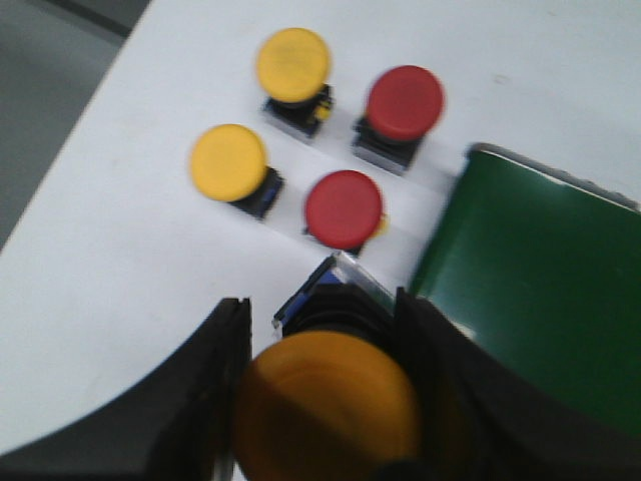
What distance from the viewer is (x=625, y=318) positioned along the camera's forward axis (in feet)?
0.734

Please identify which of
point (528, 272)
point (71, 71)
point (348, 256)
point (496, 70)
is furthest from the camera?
point (71, 71)

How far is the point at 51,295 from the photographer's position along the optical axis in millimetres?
302

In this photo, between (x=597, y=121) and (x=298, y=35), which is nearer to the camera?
(x=298, y=35)

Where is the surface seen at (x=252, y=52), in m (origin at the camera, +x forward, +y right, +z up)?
(0.324, -0.045, 0.109)

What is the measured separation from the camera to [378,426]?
9.3 cm

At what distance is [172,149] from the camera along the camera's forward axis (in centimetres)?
31.5

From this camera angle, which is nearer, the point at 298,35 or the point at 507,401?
the point at 507,401

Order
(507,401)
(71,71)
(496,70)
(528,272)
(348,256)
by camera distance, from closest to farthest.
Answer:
(507,401)
(528,272)
(348,256)
(496,70)
(71,71)

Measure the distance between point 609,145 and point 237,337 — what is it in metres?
0.285

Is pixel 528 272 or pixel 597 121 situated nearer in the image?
pixel 528 272

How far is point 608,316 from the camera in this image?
8.83 inches

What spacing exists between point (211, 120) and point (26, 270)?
5.76 inches

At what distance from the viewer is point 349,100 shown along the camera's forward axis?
31.6cm

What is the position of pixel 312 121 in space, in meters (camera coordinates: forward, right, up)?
(0.281, -0.005, 0.055)

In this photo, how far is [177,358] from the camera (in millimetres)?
90

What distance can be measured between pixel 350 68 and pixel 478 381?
0.267 m

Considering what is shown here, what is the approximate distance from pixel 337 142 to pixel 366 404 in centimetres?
23.4

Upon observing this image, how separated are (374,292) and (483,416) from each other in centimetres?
16.7

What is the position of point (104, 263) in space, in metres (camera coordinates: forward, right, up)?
(0.304, -0.134, -0.028)

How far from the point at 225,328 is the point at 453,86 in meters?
0.258

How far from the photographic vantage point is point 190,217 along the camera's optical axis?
0.308m

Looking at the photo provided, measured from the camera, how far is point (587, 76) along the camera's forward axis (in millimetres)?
313
